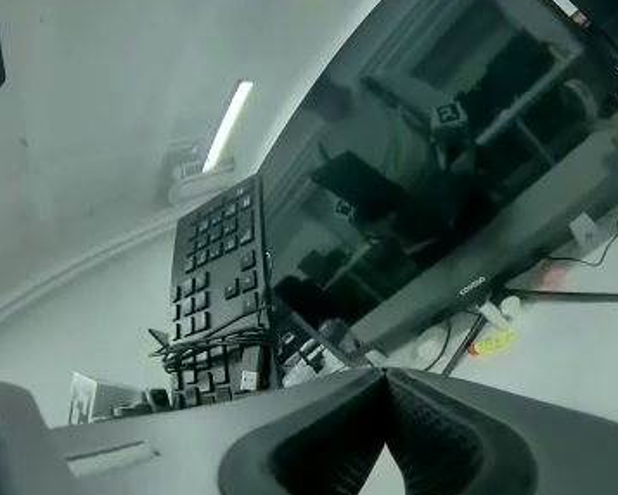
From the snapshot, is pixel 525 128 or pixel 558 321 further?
pixel 558 321

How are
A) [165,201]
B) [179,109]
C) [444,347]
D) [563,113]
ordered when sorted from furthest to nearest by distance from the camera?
[165,201] > [179,109] > [444,347] > [563,113]

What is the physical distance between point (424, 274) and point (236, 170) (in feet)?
12.803

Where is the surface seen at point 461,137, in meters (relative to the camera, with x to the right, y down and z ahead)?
(0.171, -0.130, 0.253)

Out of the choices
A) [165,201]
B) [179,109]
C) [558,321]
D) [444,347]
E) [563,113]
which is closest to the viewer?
[563,113]

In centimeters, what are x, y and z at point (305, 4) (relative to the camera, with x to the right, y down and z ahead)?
(-21.3, -261.2, 226.8)

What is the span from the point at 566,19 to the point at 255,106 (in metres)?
3.562

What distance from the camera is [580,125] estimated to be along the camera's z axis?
0.171 meters

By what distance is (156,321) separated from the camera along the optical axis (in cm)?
273.8

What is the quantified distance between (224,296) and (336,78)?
285 millimetres

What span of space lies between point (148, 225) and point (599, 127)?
11.829 ft

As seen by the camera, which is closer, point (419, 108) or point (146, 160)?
point (419, 108)

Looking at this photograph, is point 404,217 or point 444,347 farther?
point 444,347

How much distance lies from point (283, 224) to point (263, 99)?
324.4 centimetres

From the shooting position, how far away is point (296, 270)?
475 mm

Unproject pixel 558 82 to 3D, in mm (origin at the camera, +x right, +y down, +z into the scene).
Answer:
(257, -185, 168)

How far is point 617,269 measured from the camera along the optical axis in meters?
0.189

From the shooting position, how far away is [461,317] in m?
0.454

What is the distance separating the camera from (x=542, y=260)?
1.082 ft

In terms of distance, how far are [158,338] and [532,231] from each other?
0.755 m

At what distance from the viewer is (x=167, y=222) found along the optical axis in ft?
10.540

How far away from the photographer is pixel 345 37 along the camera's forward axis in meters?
2.333

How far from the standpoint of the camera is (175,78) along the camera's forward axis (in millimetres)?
2301
